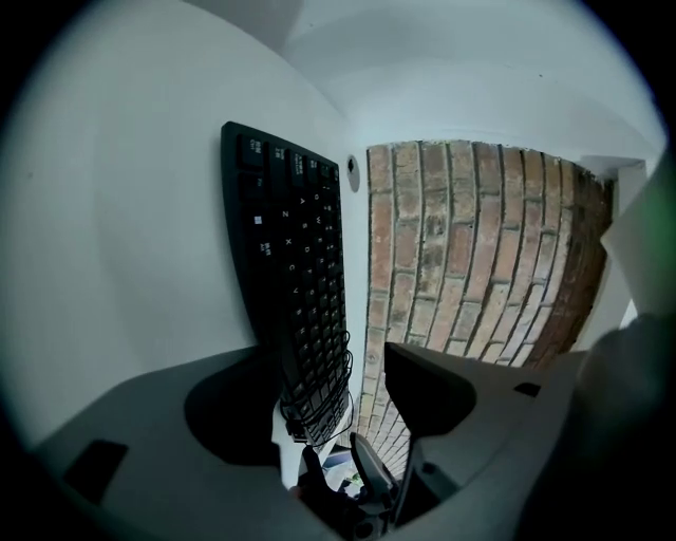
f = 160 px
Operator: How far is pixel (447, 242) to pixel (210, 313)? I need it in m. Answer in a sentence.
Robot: Going straight from pixel (447, 242) to pixel (210, 313) covers 0.456 metres.
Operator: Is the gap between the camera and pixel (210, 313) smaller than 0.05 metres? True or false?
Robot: False.
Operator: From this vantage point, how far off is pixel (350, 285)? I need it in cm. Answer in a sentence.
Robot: Pixel (350, 285) lies at roughly 36.4 centimetres from the camera.
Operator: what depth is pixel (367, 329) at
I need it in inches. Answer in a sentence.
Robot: Pixel (367, 329) lies at roughly 21.1 inches from the camera.
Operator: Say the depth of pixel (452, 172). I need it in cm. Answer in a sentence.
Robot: Pixel (452, 172) is at a depth of 29.6 centimetres.
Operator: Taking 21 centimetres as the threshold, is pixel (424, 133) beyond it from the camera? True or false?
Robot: True.
